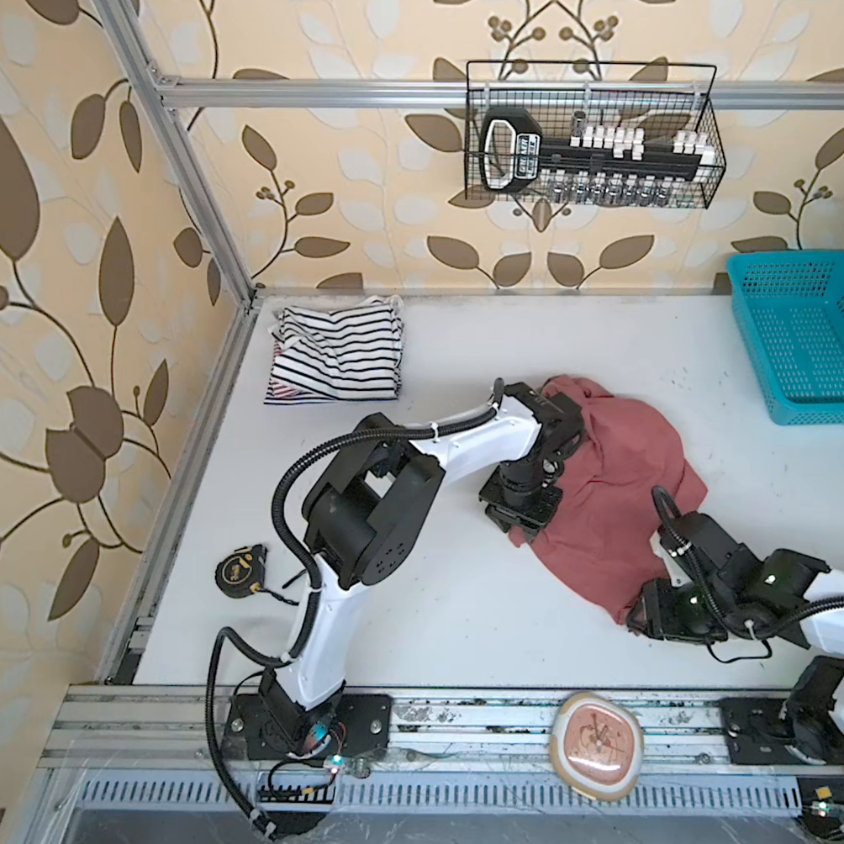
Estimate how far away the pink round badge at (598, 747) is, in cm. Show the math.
Edge pixels: (551, 747), (644, 747)
True span ≈ 10.8 cm
Span in pixels = 644 - 551 = 93 px
Focal length ≈ 620 px
Distance from the camera = focal length · true span / span in pixels = 620 · 10.8 / 93 = 72.0 cm
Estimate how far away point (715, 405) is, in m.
1.071
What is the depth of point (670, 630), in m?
0.730
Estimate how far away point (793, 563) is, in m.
0.619
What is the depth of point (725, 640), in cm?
75.3
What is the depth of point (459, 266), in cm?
121.4
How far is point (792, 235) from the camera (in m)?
1.163
